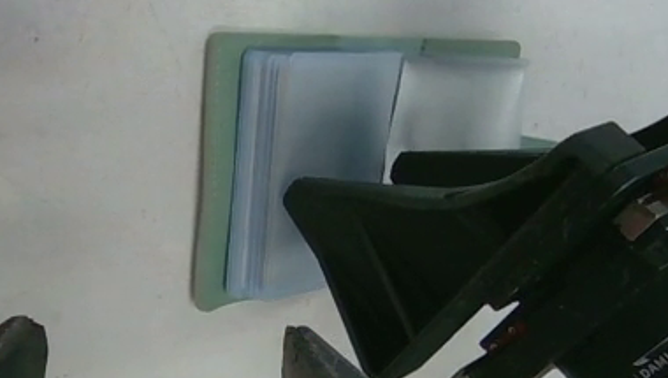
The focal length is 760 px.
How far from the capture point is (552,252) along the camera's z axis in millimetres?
204

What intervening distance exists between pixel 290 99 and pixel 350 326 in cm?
8.5

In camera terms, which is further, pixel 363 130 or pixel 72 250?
pixel 363 130

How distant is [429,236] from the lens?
23.8 centimetres

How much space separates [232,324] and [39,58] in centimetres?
13.5

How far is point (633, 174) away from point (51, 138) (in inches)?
6.48

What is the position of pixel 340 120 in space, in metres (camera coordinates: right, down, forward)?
(0.001, -0.026, 0.304)

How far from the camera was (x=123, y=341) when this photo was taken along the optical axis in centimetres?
27.4

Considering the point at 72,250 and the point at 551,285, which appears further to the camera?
the point at 72,250

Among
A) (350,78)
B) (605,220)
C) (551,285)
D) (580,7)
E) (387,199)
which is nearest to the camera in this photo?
(605,220)

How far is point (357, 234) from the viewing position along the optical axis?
0.258 metres

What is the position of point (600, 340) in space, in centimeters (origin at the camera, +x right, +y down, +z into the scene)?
(7.2, 4.2, 22.4)

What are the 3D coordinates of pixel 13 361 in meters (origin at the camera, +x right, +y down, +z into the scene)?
(-0.052, 0.028, 0.116)

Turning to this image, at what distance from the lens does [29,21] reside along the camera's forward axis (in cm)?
22.2

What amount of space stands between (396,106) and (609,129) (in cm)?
13.3

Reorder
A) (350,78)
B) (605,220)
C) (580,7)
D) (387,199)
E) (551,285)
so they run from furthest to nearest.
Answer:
(580,7), (350,78), (387,199), (551,285), (605,220)

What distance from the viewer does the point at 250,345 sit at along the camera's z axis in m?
0.316

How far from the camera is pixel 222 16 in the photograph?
26.7 cm

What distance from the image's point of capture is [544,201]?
201 mm

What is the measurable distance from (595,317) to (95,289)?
0.159 meters

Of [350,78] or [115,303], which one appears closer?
[115,303]

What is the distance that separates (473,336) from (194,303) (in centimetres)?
18.3

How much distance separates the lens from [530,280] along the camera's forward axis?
214 millimetres
